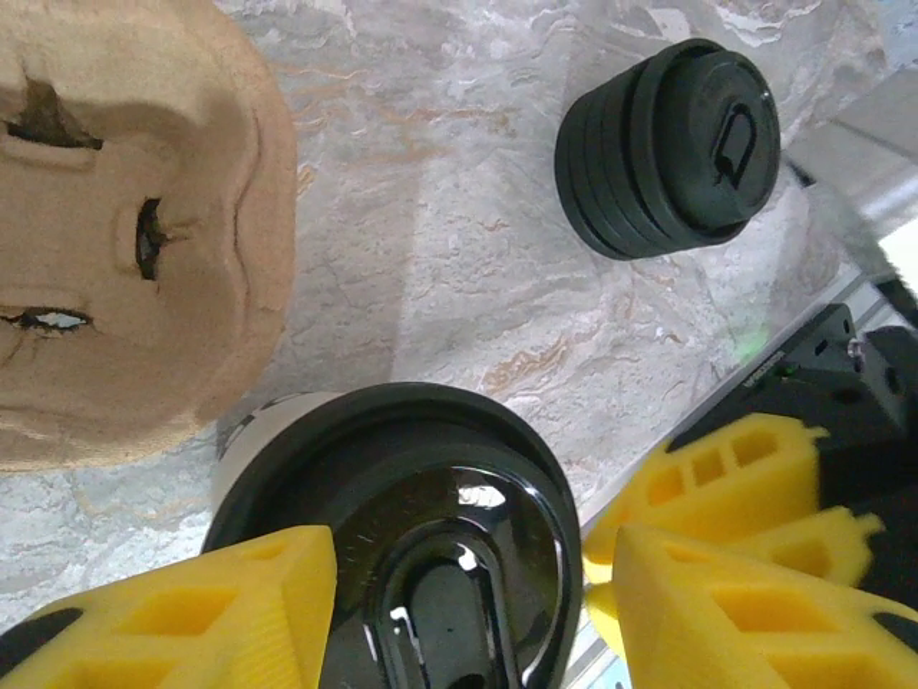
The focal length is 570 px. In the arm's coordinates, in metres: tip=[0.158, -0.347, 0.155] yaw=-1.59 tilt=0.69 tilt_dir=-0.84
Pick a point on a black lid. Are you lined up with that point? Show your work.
Black lid: pixel (431, 490)
Going straight down, the gripper lands at: (436, 534)
Gap right in the picture ≈ 0.000 m
Gap up in the picture ≈ 0.007 m
Picture right, in the arm's axes = (cos(yaw), sin(yaw)) = (cos(-1.59), sin(-1.59)) = (-0.019, -1.000)
Picture up, in the arm's axes = (-sin(yaw), cos(yaw)) = (1.000, -0.019)
Move = gap right × picture right + gap up × picture up = 0.000 × (-0.019, -1.000) + 0.007 × (1.000, -0.019) = (0.007, 0.000) m
Goal = tip + move = (0.158, -0.347) + (0.007, 0.000) = (0.165, -0.347) m
Length of the move = √(0.007² + 0.000²) = 0.007 m
Lined up (within 0.02 m)? 0.007 < 0.02, so yes
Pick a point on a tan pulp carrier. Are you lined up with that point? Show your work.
Tan pulp carrier: pixel (129, 230)
Going straight down, the gripper lands at: (436, 534)
Gap right in the picture ≈ -0.051 m
Gap up in the picture ≈ 0.066 m
Picture right, in the arm's axes = (cos(yaw), sin(yaw)) = (cos(-1.59), sin(-1.59)) = (-0.019, -1.000)
Picture up, in the arm's axes = (-sin(yaw), cos(yaw)) = (1.000, -0.019)
Move = gap right × picture right + gap up × picture up = -0.051 × (-0.019, -1.000) + 0.066 × (1.000, -0.019) = (0.067, 0.050) m
Goal = tip + move = (0.158, -0.347) + (0.067, 0.050) = (0.225, -0.297) m
Length of the move = √(0.067² + 0.050²) = 0.084 m
Lined up (within 0.02 m)? 0.084 ≥ 0.02, so no
